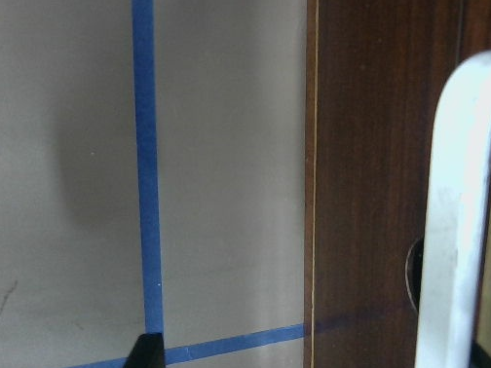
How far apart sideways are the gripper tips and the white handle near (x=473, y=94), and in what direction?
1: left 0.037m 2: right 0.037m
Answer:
2
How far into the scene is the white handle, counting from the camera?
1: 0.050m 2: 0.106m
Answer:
2
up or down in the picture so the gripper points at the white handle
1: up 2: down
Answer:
1
